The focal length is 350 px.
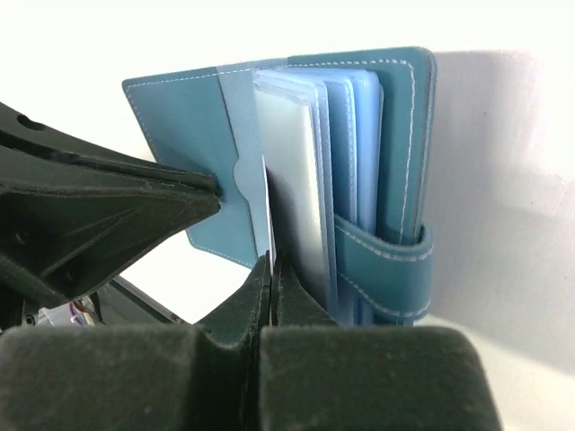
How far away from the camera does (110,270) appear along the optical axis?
16.4 centimetres

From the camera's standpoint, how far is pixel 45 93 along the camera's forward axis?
27.7 cm

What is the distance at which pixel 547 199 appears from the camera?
9.6 cm

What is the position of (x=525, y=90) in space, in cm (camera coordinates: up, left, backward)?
(3.3, -6.0, -8.9)

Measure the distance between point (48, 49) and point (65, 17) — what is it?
0.146 feet

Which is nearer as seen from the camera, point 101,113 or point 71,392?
point 71,392

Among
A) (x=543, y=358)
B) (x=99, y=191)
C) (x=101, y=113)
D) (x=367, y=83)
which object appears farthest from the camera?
(x=101, y=113)

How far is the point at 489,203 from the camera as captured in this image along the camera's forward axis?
106 mm

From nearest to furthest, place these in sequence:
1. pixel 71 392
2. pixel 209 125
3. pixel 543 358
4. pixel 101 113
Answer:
pixel 71 392 < pixel 543 358 < pixel 209 125 < pixel 101 113

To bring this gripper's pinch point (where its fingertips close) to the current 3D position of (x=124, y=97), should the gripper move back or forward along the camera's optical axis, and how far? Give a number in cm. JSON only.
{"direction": "forward", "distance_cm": 5.9}

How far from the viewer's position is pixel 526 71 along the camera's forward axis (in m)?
0.088

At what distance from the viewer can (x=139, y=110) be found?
0.180 meters

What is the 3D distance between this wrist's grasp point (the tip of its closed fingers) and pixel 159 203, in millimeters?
60

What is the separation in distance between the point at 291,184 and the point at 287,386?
0.271 ft

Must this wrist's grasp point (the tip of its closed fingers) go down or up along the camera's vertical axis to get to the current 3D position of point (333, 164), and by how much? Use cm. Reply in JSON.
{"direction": "up", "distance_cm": 3.4}

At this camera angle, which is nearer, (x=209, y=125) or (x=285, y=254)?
(x=285, y=254)

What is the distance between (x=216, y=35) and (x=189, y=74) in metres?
0.020

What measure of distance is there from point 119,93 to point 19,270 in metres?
0.121

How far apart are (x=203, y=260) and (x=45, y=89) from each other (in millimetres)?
192

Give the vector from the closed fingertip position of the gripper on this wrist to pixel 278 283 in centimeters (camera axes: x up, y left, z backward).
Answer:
(-0.1, -0.2, 3.6)

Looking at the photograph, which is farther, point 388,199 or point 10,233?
point 10,233

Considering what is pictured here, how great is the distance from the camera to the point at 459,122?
10.2 centimetres

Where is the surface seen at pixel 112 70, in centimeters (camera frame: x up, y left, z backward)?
(8.6, 10.4, -20.4)

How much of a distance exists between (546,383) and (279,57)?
14.8 cm

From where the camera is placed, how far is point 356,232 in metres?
0.097

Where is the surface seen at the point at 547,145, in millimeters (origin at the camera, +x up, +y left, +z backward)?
(19, -67, -91)

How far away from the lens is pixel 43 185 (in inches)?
4.84
